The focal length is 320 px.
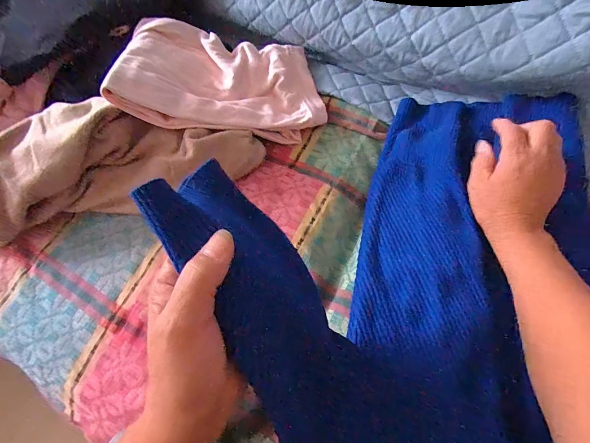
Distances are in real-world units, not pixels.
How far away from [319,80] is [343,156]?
14.0 centimetres

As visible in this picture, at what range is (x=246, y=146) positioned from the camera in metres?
0.47

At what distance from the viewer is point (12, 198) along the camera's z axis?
16.02 inches

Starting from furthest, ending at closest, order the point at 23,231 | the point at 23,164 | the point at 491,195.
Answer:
the point at 23,231, the point at 23,164, the point at 491,195

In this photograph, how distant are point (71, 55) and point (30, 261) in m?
0.36

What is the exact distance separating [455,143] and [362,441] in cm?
37.8

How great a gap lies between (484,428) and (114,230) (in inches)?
19.17

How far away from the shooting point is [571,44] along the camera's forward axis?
0.36 metres

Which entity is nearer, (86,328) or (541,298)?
(541,298)

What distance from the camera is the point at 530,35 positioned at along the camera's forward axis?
37.9 cm

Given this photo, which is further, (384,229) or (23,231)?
(23,231)

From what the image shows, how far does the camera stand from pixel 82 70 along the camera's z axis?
58.2 centimetres

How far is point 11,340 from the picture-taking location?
42.6cm

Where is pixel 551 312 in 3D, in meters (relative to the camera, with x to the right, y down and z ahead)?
(0.231, 0.081, 0.288)

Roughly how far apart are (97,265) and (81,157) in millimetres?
145

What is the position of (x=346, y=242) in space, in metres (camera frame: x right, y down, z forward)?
(0.072, 0.029, 0.445)

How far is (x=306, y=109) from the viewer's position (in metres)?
0.50

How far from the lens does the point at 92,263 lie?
0.44 meters

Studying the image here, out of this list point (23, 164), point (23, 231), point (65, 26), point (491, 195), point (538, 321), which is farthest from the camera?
point (65, 26)

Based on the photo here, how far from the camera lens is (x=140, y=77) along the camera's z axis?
427mm

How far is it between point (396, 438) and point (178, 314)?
0.903 feet

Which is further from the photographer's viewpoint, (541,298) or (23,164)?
(23,164)

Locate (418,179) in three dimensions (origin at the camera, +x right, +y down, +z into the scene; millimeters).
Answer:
(167, -57, 435)
